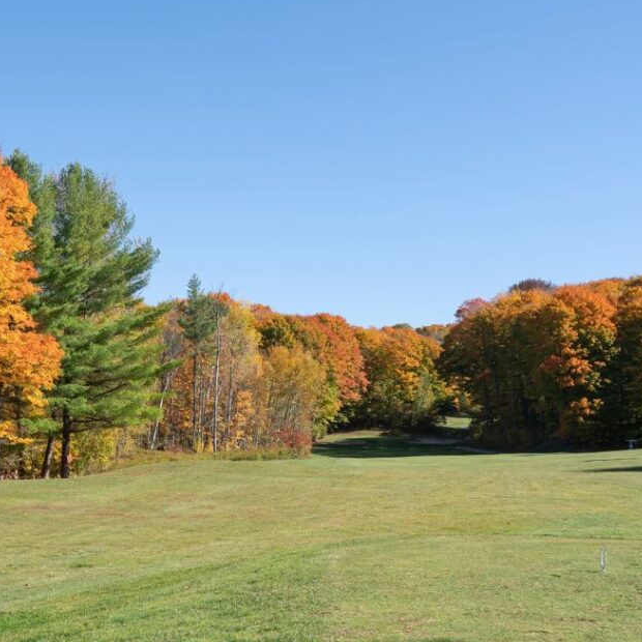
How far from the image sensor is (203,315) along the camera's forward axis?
212 ft

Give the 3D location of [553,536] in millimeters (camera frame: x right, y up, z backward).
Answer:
(4630, -4285, -16867)

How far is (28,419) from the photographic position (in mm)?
34547

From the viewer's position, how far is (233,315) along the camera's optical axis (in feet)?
254

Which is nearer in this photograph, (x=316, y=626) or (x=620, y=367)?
(x=316, y=626)

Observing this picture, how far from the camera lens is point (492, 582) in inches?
422

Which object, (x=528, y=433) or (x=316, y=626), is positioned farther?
(x=528, y=433)

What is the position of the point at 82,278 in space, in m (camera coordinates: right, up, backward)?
(-10.59, 1.92, -36.56)

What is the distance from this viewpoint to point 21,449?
146 ft

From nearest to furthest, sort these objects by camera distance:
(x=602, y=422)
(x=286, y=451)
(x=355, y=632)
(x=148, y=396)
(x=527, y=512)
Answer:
(x=355, y=632) < (x=527, y=512) < (x=148, y=396) < (x=286, y=451) < (x=602, y=422)

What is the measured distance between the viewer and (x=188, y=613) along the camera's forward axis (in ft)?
33.1

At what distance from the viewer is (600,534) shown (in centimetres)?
1711

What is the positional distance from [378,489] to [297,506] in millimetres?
6273

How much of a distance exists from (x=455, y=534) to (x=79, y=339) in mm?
22797

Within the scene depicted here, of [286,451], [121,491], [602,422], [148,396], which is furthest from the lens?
[602,422]

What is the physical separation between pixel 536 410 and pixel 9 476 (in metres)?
51.9

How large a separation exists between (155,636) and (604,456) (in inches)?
1793

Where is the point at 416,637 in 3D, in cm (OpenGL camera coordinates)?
(86, -284, -767)

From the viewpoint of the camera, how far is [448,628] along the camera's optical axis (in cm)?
805

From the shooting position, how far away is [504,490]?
29.6m

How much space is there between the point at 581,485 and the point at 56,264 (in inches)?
912

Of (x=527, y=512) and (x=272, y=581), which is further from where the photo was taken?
(x=527, y=512)

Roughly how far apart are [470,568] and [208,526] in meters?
11.9
